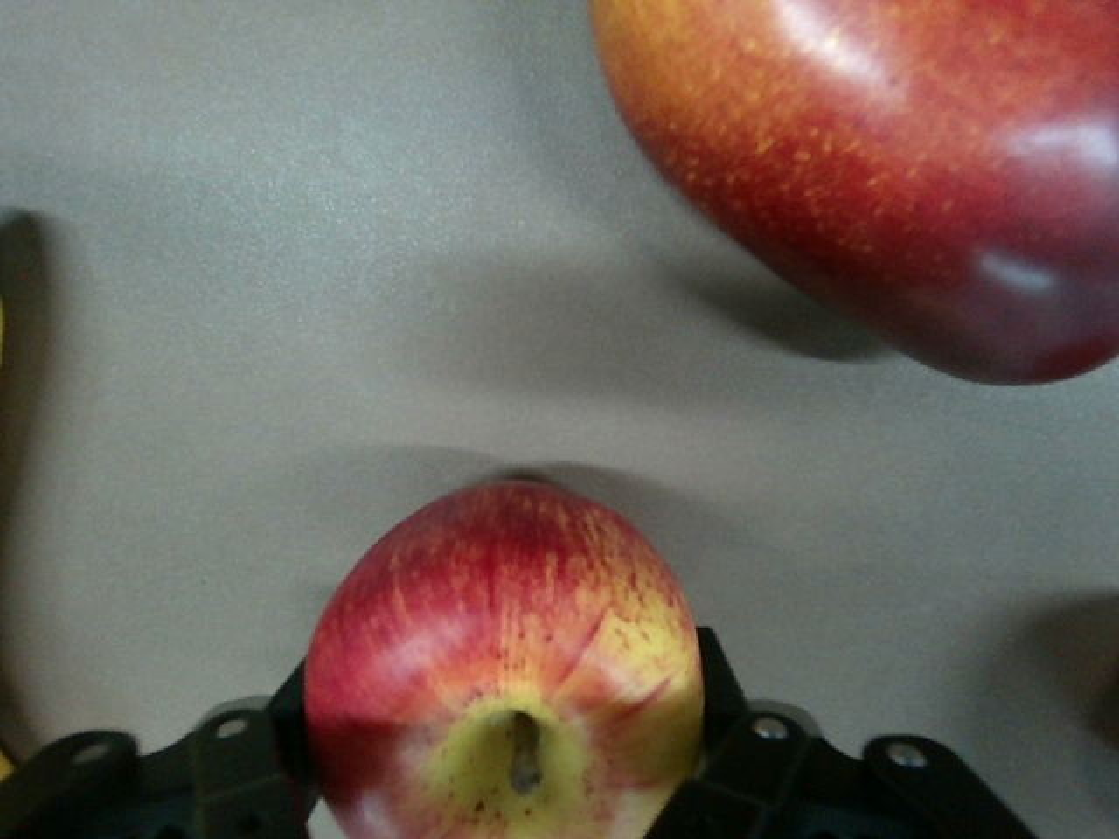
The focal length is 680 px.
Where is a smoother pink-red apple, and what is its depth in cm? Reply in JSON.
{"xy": [507, 682], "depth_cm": 10.6}
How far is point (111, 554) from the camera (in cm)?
17.0
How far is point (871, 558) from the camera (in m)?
0.165
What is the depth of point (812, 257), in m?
0.112
